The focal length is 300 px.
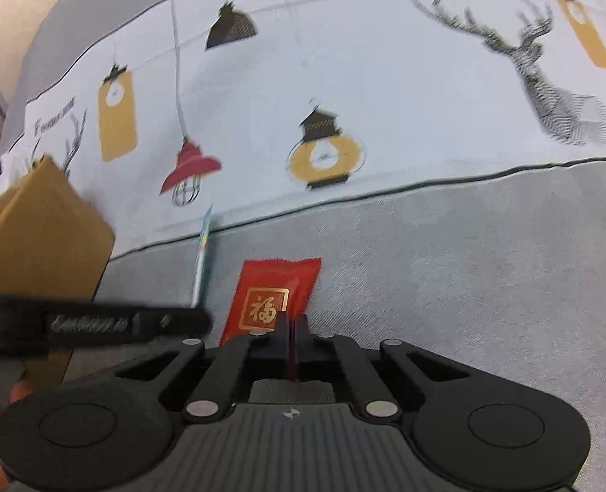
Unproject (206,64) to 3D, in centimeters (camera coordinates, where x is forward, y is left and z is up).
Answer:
(26.9, 10.0, 19.1)

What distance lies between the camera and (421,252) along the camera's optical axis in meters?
0.18

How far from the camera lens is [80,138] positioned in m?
0.31

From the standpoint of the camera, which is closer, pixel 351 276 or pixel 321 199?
pixel 351 276

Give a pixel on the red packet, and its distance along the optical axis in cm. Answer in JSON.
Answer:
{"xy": [273, 298], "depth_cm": 16.3}

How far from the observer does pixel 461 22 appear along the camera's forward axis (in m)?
0.22

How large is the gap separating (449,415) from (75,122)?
0.48 metres

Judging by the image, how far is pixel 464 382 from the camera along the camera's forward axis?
0.06 metres

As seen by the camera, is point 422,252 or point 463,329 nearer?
point 463,329

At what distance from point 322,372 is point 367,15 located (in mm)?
312

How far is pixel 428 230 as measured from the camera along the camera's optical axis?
18.6cm

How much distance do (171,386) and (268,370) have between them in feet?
0.11

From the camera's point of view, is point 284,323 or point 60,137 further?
point 60,137

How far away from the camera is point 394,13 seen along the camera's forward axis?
230 mm

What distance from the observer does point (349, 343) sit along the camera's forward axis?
9.3 centimetres

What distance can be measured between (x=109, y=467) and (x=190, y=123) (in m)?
0.30

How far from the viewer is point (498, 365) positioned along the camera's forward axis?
118mm

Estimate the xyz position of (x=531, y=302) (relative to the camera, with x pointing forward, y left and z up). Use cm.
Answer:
(13.0, -12.5, -3.1)
